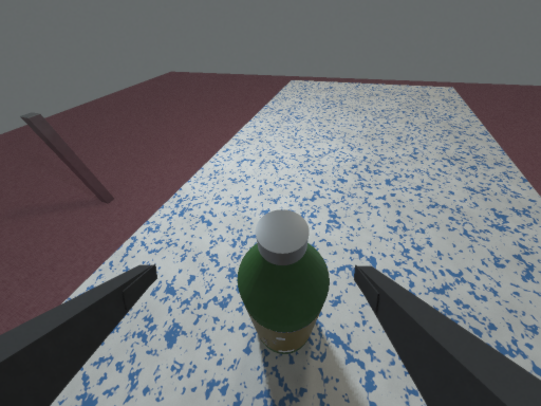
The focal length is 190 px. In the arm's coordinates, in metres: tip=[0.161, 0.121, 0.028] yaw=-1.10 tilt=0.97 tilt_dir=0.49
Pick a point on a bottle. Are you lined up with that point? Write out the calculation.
Bottle: at (283, 285)
Spot straight below the gripper: (260, 295)
Offset right in the image ≈ 0.014 m
Offset up in the image ≈ 0.002 m
Image right, in the arm's axes = (cos(yaw), sin(yaw)) = (cos(-1.10), sin(-1.10)) = (0.454, -0.891)
Image up, in the arm's axes = (-sin(yaw), cos(yaw)) = (0.891, 0.454)
Move = offset right · image right + offset up · image up = 0.014 · (0.454, -0.891) + 0.002 · (0.891, 0.454) = (0.008, -0.012) m
New position = tip + move = (0.161, 0.121) + (0.008, -0.012) = (0.169, 0.109) m
Length of the move = √(0.008² + (-0.012)²) = 0.014 m
Lined up (within 0.02 m)? 0.014 < 0.02, so yes
